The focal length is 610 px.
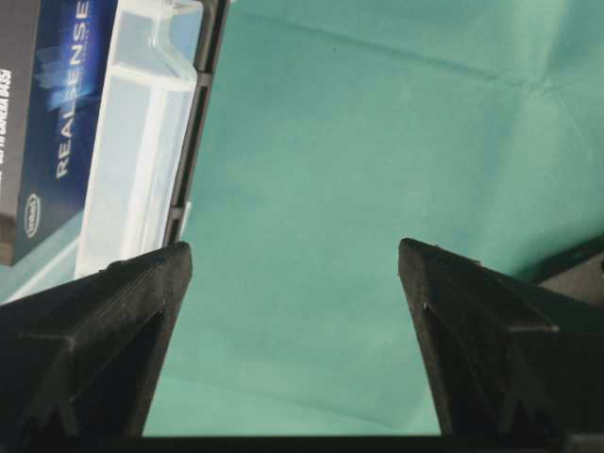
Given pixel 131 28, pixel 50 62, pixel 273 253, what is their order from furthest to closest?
1. pixel 273 253
2. pixel 50 62
3. pixel 131 28

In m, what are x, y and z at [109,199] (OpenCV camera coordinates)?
(-0.062, -0.012, 0.201)

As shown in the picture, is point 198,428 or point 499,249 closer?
point 499,249

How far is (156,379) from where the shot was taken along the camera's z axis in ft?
0.436

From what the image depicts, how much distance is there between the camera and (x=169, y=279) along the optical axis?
5.39 inches

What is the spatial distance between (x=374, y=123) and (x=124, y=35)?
0.179 metres

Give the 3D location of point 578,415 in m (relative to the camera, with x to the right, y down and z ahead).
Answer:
(0.035, 0.023, 0.078)

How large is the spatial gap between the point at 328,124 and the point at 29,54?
15.8cm

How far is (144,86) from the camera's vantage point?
18.7cm

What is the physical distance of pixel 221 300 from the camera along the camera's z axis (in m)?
0.380

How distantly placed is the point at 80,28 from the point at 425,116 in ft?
0.584

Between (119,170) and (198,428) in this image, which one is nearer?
(119,170)

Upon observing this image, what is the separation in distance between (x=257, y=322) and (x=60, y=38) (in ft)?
0.667

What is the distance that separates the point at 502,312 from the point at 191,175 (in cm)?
16.9

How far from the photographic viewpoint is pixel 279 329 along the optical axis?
385 millimetres

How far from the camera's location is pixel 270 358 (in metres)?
0.392

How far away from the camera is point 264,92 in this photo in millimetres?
333

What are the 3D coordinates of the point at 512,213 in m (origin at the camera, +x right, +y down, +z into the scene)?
(0.121, -0.012, 0.349)

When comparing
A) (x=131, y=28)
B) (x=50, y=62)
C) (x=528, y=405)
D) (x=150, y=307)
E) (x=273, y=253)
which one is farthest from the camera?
(x=273, y=253)

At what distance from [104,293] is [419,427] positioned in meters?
0.335

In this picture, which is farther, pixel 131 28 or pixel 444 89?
pixel 444 89

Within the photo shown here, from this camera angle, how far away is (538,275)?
0.362 metres

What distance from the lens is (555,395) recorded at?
7.9 centimetres
